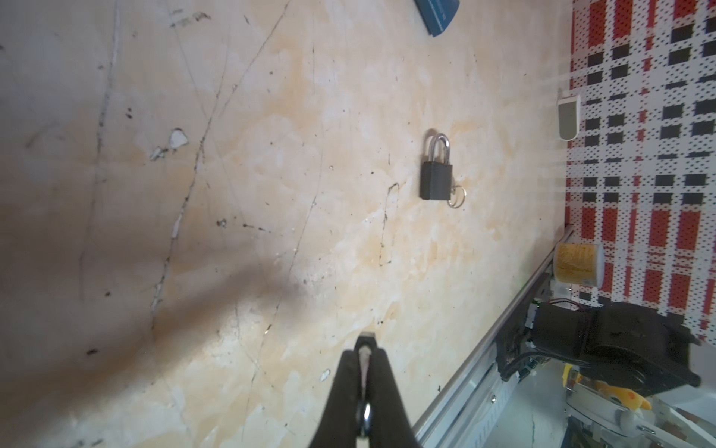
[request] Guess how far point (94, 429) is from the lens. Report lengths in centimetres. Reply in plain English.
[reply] In camera coordinates, point (94, 429) has a depth of 9.2 centimetres.
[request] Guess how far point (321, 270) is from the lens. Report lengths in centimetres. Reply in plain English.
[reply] In camera coordinates, point (321, 270) has a depth of 15.0 centimetres.
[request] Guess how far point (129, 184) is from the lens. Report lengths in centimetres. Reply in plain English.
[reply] In camera coordinates, point (129, 184) has a depth of 9.3 centimetres.
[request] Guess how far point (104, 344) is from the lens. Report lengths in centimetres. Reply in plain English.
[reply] In camera coordinates, point (104, 344) has a depth of 9.2 centimetres.
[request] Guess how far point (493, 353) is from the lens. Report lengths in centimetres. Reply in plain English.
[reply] In camera coordinates, point (493, 353) has a depth of 32.5 centimetres.
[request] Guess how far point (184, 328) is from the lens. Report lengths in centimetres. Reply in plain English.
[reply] In camera coordinates, point (184, 328) has a depth of 10.8 centimetres.
